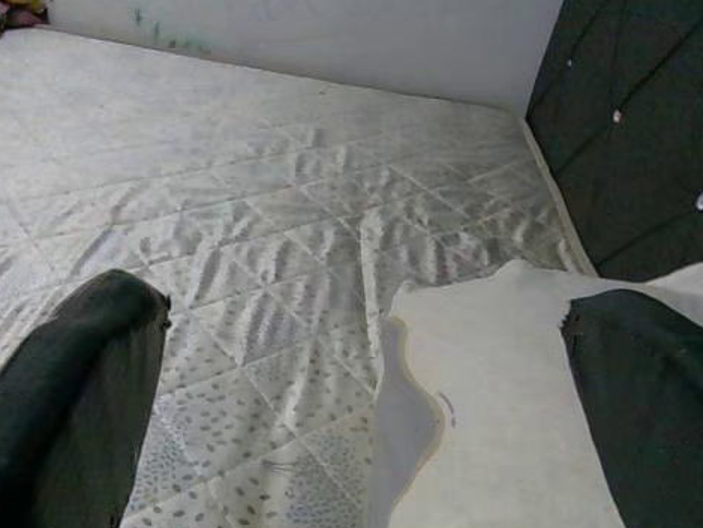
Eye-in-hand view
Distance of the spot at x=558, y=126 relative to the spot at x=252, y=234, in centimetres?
Around 60.3 cm
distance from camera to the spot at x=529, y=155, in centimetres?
Around 113.3 cm
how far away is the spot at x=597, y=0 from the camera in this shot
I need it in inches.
Around 40.0 in
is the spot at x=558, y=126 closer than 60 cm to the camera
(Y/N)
N
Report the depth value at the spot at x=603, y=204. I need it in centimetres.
Around 86.8 cm
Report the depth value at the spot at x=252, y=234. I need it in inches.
Around 31.4 in
